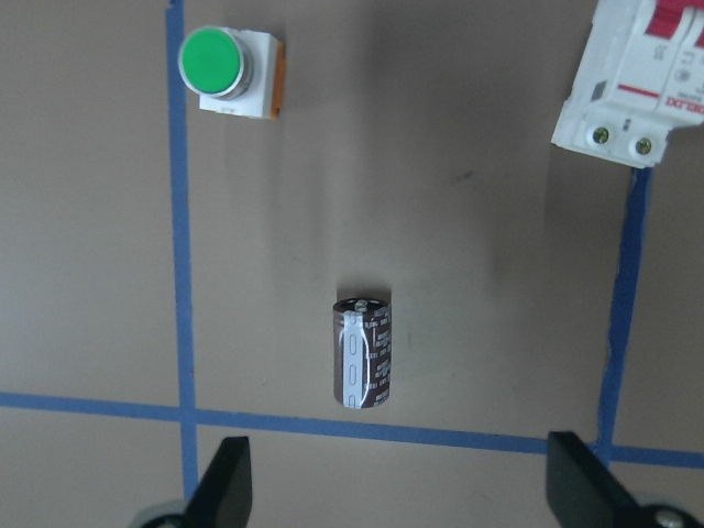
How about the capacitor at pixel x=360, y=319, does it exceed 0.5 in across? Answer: Yes
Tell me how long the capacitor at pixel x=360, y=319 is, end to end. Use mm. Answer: ~56 mm
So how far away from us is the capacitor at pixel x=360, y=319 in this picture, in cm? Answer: ~25.1 cm
